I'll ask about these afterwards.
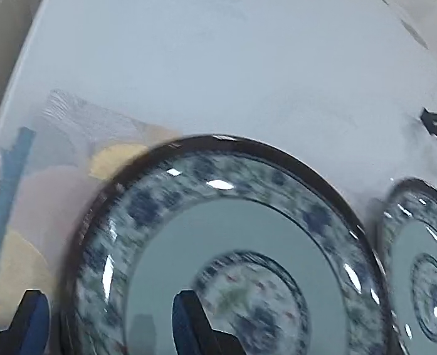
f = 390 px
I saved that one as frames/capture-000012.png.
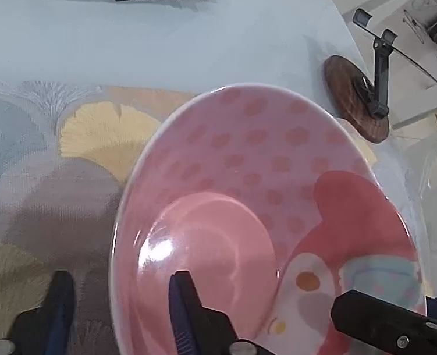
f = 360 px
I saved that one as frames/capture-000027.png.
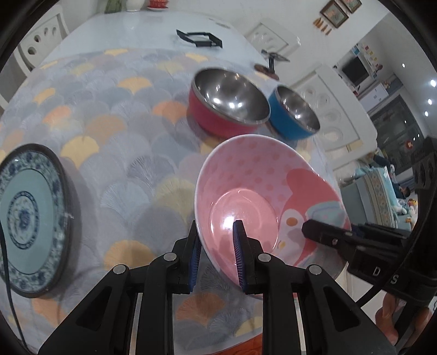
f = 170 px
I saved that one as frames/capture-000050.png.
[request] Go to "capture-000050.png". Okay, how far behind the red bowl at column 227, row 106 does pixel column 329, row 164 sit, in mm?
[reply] 91 mm
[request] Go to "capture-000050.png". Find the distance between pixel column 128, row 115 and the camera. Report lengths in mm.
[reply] 199 mm
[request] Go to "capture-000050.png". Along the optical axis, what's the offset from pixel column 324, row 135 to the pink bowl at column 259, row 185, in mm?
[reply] -260 mm
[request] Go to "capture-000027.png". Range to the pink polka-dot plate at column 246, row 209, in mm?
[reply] 185 mm
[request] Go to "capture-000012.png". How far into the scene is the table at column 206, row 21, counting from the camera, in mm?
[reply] 317 mm
